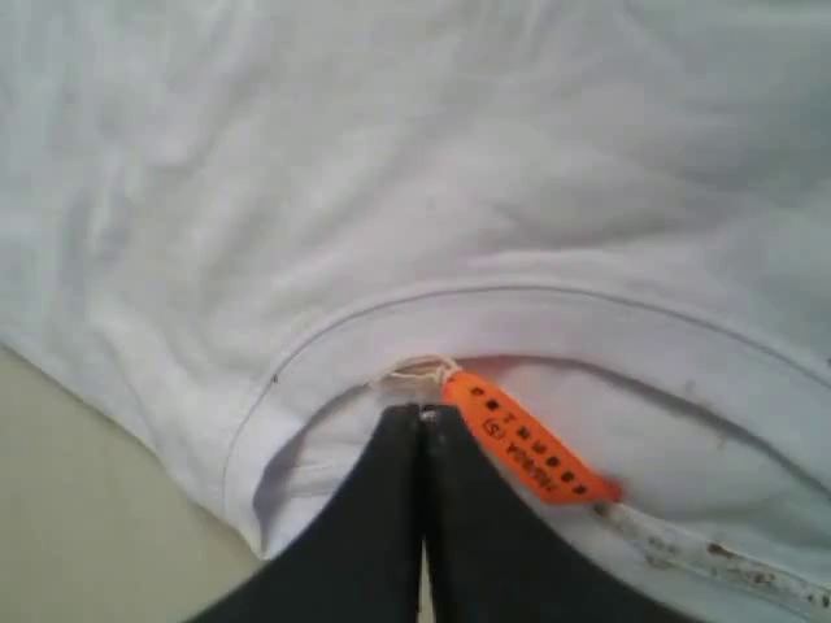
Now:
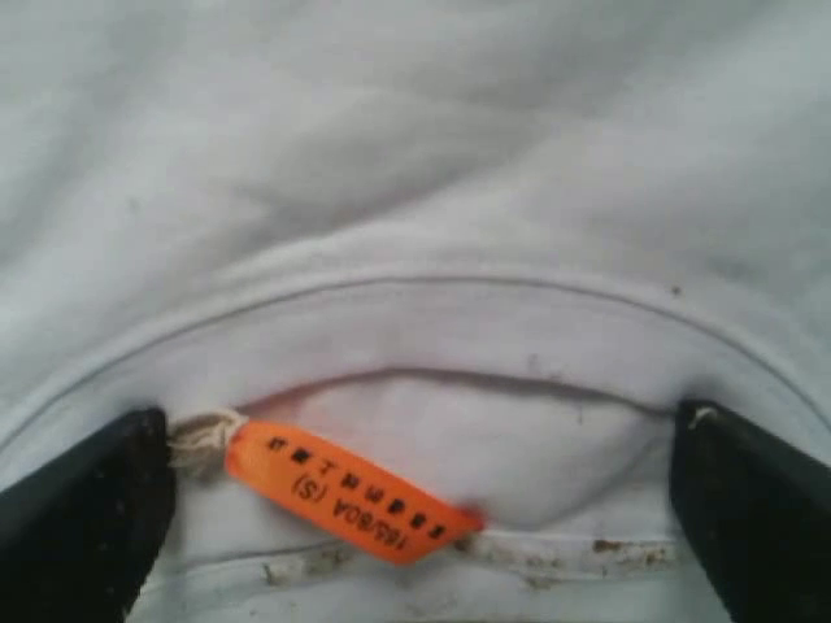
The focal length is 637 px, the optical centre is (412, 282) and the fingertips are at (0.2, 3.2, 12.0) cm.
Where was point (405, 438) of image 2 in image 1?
[573, 417]
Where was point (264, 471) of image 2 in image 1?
[465, 407]
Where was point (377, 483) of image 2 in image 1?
[542, 440]
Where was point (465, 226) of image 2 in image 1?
[659, 268]
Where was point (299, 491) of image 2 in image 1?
[486, 428]
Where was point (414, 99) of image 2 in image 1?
[640, 168]
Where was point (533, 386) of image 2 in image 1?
[685, 406]
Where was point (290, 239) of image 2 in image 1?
[524, 248]
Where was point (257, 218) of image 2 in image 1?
[505, 229]
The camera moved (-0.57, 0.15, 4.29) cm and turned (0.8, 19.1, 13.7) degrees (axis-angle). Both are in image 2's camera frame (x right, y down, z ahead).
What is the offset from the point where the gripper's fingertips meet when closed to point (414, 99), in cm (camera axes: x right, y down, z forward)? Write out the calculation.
Same point in image 1: (640, 168)
Lens distortion: small
With the camera's turn undone = (640, 168) rotated by (-0.8, -19.1, -13.7) degrees = (390, 159)
Shift in y = 159 - 99 = 60 px
Pixels from centre = 159 - 282 = -123 px
Depth = (focal length * move down - pixels from centre * move ahead) / shift = (637 * 0.15 - (-123) * 4.29) / 60 = (95.55 - (-527.67)) / 60 = 623.22 / 60 = 10.4 cm
Right of the camera = (x - centre x) * depth / focal length = (414 - 412) * 10.4 / 637 = 0.0 cm
Down from the camera = (y - centre y) * depth / focal length = (99 - 282) * 10.4 / 637 = -3.0 cm
Offset = (right, down, depth) - fingertips = (0.0, -3.0, 10.4) - (0.2, 3.2, 12.0) = (-0.2, -6.2, -1.6) cm
If I closed now, would that point be between the fingertips? no
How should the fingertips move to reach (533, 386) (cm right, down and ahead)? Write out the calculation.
Same point in image 1: (685, 406)
Lens distortion: small
With the camera's turn undone = (685, 406) rotated by (-0.8, -19.1, -13.7) degrees = (480, 366)
Shift in x = 480 - 533 = -53 px
Pixels from centre = 480 - 412 = 68 px
Depth = (focal length * move right - pixels from centre * move ahead) / shift = (637 * (-0.57) - 68 * 4.29) / (-53) = (-363.09 - 291.72) / (-53) = -654.81 / (-53) = 12.4 cm
Right of the camera = (x - centre x) * depth / focal length = (533 - 412) * 12.4 / 637 = 2.4 cm
Down from the camera = (y - centre y) * depth / focal length = (386 - 282) * 12.4 / 637 = 2.0 cm
Offset = (right, down, depth) - fingertips = (2.4, 2.0, 12.4) - (0.2, 3.2, 12.0) = (2.2, -1.2, 0.4) cm
If I closed now, would that point be between the fingertips? maybe
